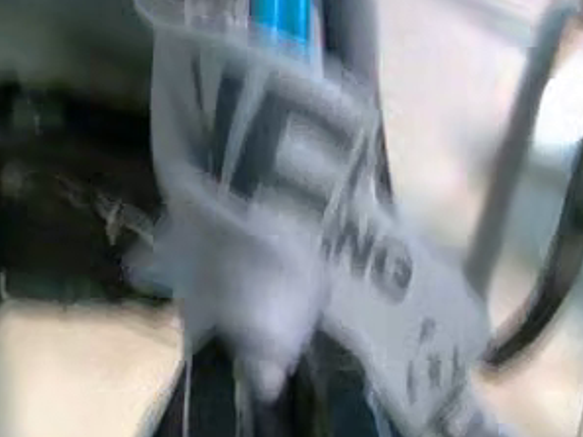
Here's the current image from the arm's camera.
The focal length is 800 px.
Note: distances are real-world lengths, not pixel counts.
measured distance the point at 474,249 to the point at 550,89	25.8 centimeters
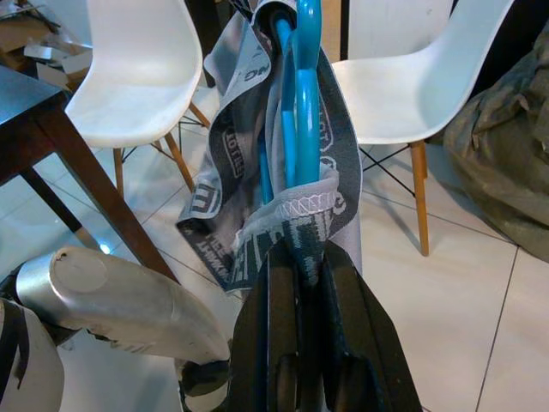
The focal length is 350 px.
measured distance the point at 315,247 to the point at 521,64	115.3 centimeters
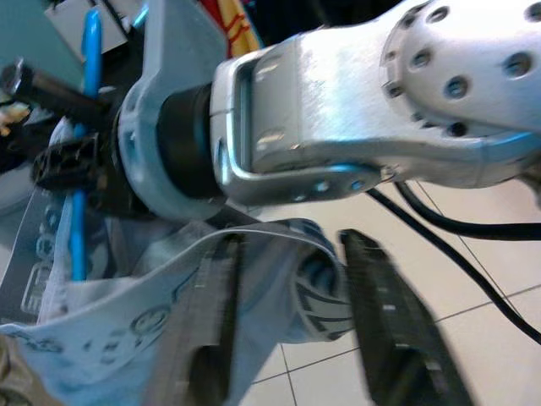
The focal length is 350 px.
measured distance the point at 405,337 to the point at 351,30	9.2 centimeters
